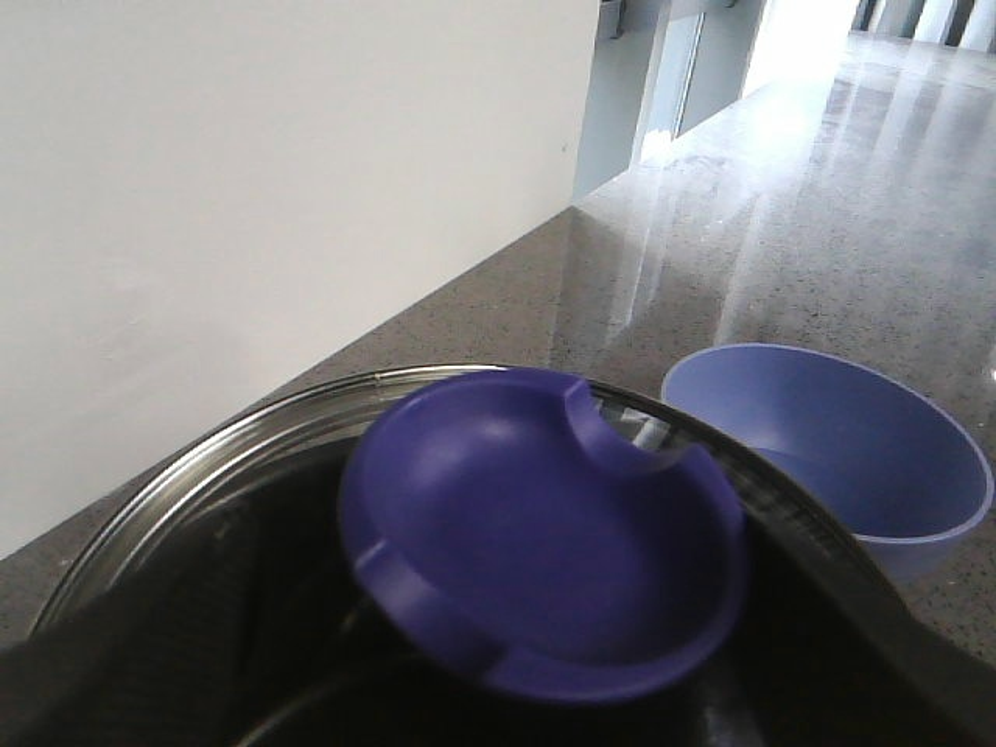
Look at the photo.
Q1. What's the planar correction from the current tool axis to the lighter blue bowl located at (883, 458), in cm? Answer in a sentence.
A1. The in-plane displacement from the gripper axis to the lighter blue bowl located at (883, 458) amounts to 20.6 cm right and 12.7 cm down.

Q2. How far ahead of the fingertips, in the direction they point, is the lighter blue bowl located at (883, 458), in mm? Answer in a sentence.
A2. The approach-axis offset between the TCP and the lighter blue bowl located at (883, 458) is 259 mm.

